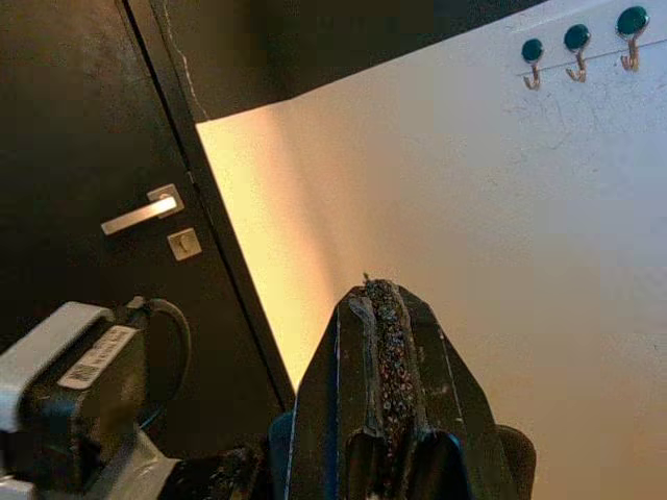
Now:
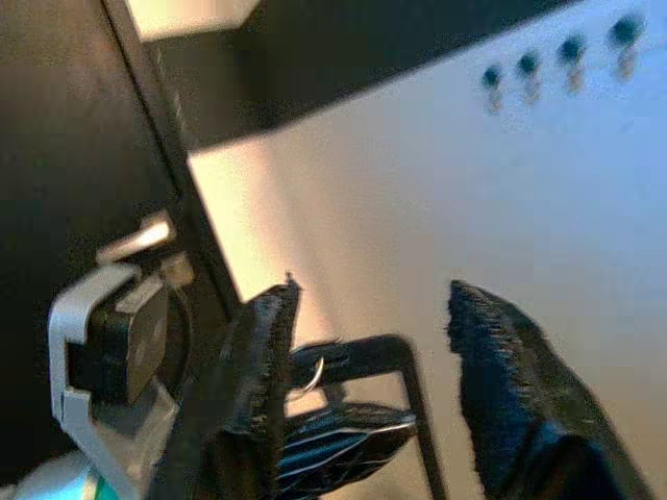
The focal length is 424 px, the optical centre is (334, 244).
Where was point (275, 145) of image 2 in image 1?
[290, 116]
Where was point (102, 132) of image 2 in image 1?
[107, 98]
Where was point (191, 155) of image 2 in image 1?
[200, 127]
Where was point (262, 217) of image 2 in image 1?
[273, 191]
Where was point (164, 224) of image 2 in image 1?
[171, 197]
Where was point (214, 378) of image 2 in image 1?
on the gripper
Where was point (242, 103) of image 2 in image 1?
[255, 70]
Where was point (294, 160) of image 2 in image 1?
[308, 133]
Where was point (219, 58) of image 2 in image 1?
[231, 20]
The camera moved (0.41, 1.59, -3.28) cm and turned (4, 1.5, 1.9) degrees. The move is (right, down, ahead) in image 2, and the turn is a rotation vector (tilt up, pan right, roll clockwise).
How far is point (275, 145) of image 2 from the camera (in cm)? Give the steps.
Match in image 1: (290, 116)
Lens distortion: small
With the camera's turn undone = (290, 116) rotated by (-4, -1.5, -1.9) degrees = (276, 149)
Disparity in y = 149 - 145 = 4 px, too small to triangulate
Estimated depth: about 86.7 cm
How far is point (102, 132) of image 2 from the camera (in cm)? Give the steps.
Match in image 1: (107, 98)
Lens distortion: small
With the camera's turn undone = (107, 98) rotated by (-4, -1.5, -1.9) degrees = (93, 136)
Disparity in x = 93 - 102 = -9 px, too small to triangulate
Estimated depth: about 73.1 cm
